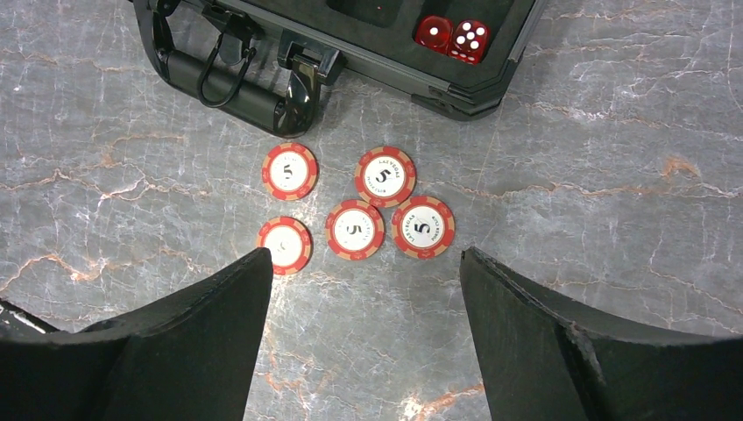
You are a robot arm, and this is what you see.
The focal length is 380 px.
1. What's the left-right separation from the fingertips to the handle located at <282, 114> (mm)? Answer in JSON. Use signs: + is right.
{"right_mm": -54}
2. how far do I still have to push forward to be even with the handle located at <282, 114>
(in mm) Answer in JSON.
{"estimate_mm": 117}
